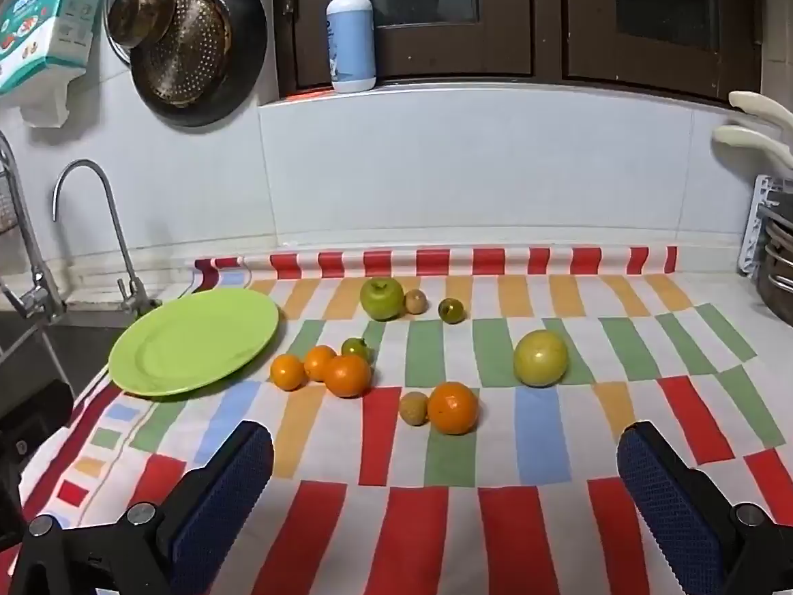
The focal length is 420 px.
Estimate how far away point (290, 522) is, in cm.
24.7
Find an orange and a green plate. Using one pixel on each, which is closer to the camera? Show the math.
Orange: pixel (452, 403), depth ~ 31.0 cm
Green plate: pixel (198, 339), depth ~ 43.4 cm
Depths: 31.0 < 43.4
Closer to the camera: orange
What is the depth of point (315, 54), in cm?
50.3
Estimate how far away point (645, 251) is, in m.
0.544
